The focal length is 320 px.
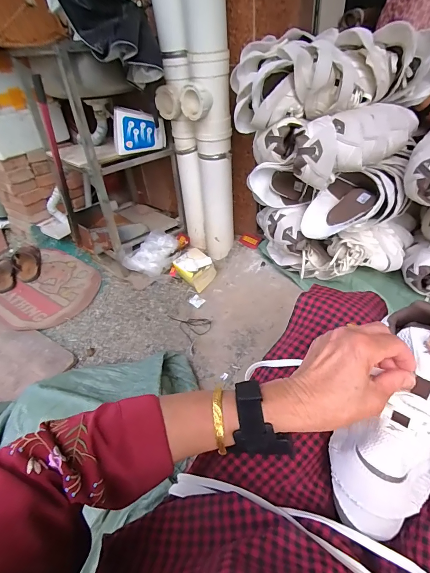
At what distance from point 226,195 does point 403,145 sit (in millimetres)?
543

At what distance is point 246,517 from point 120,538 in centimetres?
12.4

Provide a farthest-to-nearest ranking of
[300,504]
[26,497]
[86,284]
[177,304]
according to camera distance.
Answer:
[86,284], [177,304], [300,504], [26,497]

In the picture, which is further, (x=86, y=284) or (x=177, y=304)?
(x=86, y=284)

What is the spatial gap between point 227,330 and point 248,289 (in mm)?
160

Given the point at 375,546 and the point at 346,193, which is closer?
the point at 375,546

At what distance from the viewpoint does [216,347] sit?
0.973 m

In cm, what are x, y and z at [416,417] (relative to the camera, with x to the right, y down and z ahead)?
(19.3, 12.6, 30.8)

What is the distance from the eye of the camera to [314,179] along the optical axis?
759mm

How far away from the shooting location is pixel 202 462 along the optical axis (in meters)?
0.379

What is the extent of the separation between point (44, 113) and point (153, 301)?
0.690 meters

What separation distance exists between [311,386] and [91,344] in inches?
35.92

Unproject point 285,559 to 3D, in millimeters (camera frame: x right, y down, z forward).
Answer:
(56, 216, 254)

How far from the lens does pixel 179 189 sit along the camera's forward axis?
124.4cm

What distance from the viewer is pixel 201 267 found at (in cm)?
113.8

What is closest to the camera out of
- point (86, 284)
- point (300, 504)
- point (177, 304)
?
point (300, 504)

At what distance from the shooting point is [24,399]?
78.1 cm

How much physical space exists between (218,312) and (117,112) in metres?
0.740

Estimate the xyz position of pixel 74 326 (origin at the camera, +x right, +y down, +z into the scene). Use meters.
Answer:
(-0.484, 0.138, 1.107)

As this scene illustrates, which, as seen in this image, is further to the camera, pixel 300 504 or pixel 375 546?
pixel 300 504

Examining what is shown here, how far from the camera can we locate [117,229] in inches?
46.04

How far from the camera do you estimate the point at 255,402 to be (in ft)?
0.919

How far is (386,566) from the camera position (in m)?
0.296
